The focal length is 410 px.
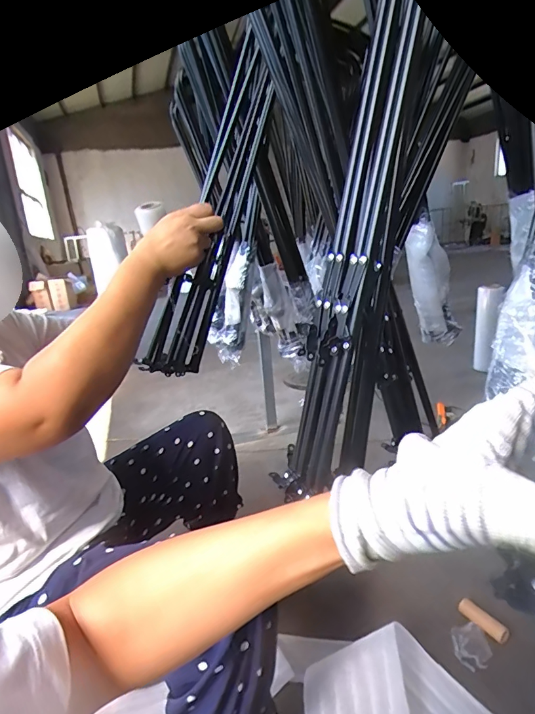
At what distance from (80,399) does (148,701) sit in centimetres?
74.0

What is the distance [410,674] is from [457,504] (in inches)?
34.62

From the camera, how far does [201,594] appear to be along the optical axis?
235mm

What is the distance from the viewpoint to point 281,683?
2.832ft

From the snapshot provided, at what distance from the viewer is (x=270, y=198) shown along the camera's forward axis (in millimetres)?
805

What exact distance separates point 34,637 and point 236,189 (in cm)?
58.1

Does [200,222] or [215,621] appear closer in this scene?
[215,621]

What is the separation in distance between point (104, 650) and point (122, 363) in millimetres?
314

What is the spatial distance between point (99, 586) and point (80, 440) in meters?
0.52

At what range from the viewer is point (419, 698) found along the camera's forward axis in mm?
790

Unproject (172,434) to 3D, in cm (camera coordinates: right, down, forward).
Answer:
(-22.2, 18.1, 95.6)

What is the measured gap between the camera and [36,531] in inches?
24.09

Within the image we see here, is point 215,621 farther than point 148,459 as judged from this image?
No

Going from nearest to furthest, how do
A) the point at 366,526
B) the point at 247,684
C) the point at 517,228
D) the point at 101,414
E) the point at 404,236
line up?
the point at 366,526 < the point at 247,684 < the point at 517,228 < the point at 404,236 < the point at 101,414

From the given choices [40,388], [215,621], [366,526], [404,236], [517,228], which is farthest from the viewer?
[404,236]

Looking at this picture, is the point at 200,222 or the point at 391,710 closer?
the point at 200,222

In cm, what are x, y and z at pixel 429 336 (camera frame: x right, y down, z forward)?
(37.7, -4.8, 95.7)

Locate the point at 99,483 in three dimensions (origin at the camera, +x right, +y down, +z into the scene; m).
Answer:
(-0.312, 0.234, 0.760)

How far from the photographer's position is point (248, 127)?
59.2 cm

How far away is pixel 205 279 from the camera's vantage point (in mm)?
639

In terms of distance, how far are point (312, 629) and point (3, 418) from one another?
96.4 centimetres

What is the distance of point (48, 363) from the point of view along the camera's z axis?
0.48m

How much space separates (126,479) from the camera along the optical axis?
0.89 m
